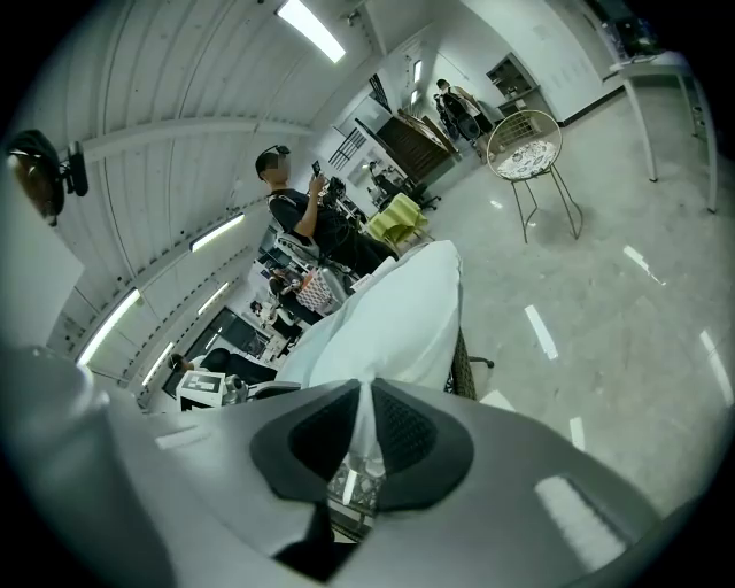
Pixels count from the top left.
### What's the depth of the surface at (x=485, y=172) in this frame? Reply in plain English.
Roughly 2.16 m.

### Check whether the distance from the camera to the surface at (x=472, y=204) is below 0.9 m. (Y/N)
N

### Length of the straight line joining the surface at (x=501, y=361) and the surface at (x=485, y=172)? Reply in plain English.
It's about 3.02 m.

